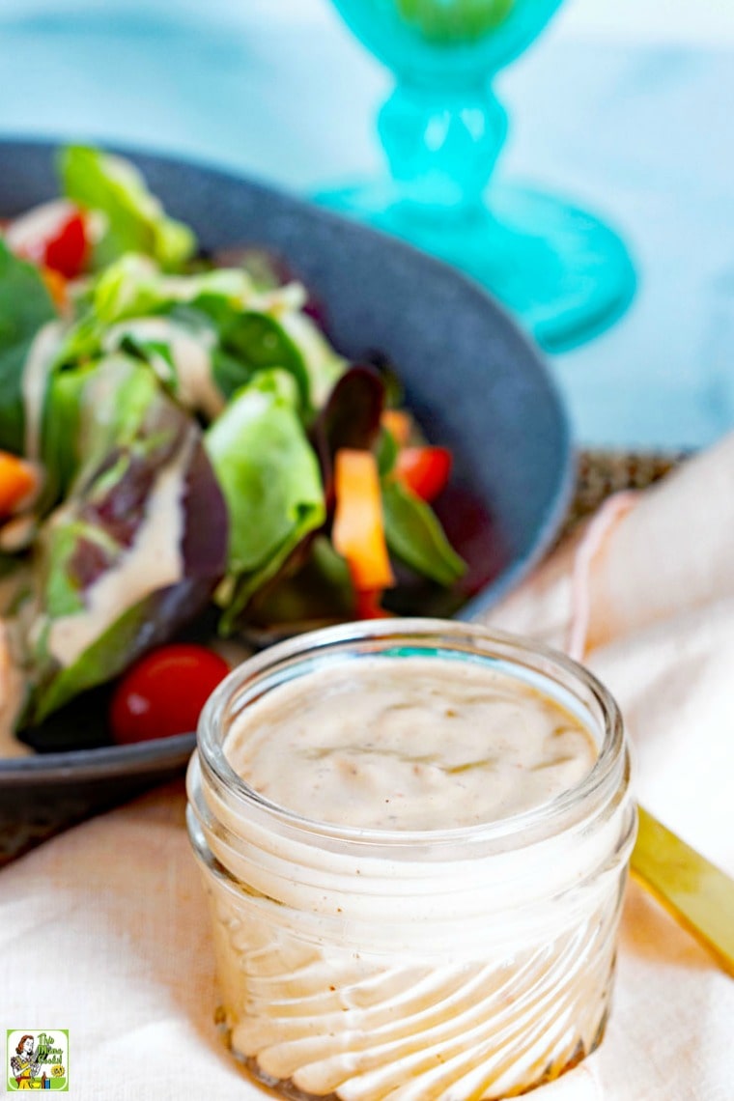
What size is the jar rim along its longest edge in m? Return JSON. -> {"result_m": 0.065}
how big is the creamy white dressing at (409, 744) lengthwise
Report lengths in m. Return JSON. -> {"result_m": 0.057}
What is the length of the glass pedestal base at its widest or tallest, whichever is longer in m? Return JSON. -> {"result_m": 0.093}
